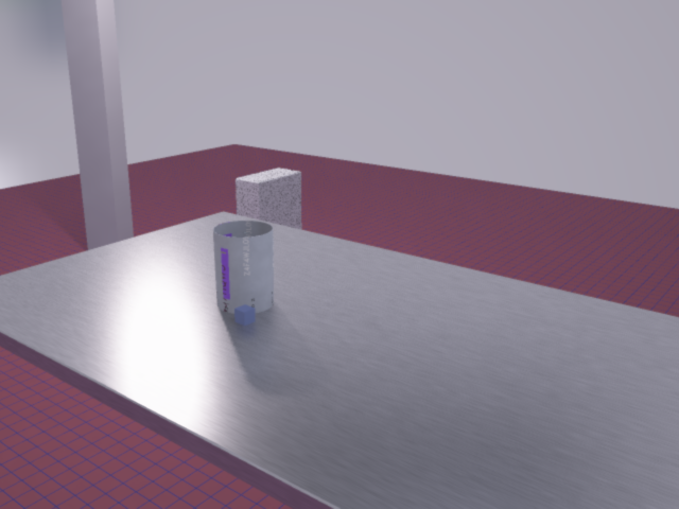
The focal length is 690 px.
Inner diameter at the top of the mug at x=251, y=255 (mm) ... 91mm
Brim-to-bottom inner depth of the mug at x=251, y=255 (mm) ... 117mm
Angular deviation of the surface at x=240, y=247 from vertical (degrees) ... 0 degrees
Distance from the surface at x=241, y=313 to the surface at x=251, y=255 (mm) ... 89mm
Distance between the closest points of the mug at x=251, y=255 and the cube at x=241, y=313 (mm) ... 13mm
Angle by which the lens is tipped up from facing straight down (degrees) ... 71 degrees
